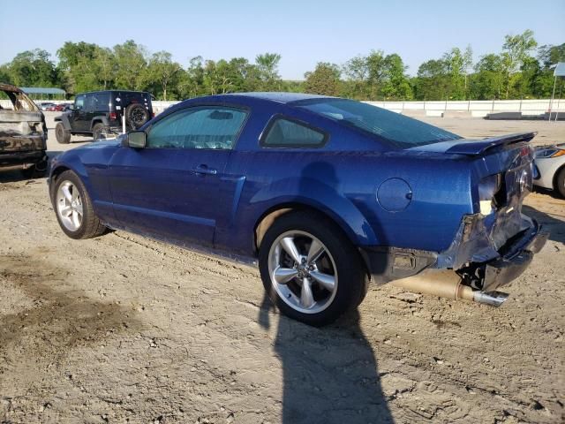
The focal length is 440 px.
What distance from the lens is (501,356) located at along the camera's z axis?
2.71 meters

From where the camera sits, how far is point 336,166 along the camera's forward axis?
286 cm

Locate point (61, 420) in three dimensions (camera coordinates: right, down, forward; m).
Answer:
(-1.08, 1.02, 2.18)

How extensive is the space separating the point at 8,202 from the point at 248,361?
5981mm

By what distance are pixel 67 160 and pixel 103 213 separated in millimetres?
832

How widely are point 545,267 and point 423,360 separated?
2.21m

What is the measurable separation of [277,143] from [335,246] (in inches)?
35.1

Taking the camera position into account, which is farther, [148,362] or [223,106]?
[223,106]

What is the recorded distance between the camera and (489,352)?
2.75 metres

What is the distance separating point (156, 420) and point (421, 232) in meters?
1.72

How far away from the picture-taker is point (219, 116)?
3.64m

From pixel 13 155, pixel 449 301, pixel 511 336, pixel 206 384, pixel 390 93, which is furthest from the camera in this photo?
pixel 390 93

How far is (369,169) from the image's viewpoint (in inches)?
107

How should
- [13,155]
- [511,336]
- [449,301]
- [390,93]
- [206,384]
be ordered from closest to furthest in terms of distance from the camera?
[206,384]
[511,336]
[449,301]
[13,155]
[390,93]

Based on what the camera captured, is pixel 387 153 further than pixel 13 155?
No

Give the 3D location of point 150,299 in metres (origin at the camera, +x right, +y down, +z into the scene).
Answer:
(-1.05, 0.69, 3.52)

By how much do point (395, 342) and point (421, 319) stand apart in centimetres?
43

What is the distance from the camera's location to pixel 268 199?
10.2 feet

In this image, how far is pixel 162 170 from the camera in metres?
3.79

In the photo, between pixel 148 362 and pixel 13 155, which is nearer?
pixel 148 362

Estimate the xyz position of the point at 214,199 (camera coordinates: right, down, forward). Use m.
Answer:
(-0.53, -0.10, 3.42)

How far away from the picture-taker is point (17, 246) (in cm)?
482

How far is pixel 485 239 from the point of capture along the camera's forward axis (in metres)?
2.72
